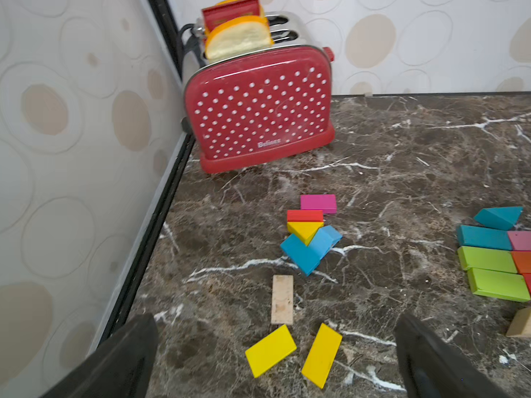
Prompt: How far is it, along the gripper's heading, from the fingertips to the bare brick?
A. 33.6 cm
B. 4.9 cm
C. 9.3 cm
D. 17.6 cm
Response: D. 17.6 cm

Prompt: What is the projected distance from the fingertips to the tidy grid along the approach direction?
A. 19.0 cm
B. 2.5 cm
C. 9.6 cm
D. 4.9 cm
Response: A. 19.0 cm

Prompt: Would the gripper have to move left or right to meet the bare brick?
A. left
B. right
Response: B. right

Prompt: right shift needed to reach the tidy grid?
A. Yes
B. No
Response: A. Yes

